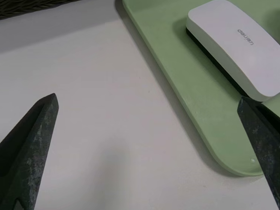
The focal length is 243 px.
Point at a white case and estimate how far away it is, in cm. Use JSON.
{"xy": [241, 47], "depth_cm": 24.4}
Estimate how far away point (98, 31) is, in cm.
28.6
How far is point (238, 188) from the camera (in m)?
0.21
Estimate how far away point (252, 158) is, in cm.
22.6
